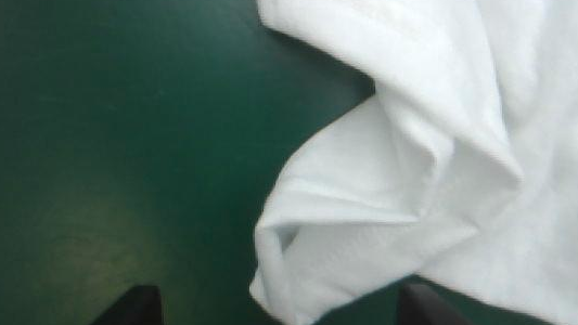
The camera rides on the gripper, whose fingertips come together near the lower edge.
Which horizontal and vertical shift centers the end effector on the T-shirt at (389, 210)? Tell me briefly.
I'd say 31 mm to the right and 10 mm up.
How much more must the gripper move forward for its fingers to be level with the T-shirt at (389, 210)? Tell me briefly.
That'd be 40 mm.
